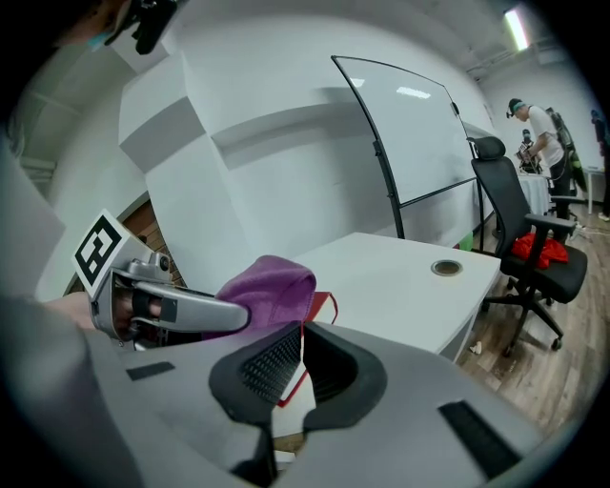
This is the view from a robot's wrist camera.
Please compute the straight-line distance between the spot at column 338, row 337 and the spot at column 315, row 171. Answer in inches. That's roughly 33.9 inches.
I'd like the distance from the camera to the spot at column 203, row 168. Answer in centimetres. Roughly 51.5 centimetres.
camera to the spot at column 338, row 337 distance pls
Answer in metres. Roughly 0.080 metres.
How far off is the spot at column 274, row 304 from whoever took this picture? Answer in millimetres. Somewhere near 137 millimetres.
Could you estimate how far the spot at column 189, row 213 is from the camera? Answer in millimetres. That's 538 millimetres.
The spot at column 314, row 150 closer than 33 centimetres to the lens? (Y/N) N
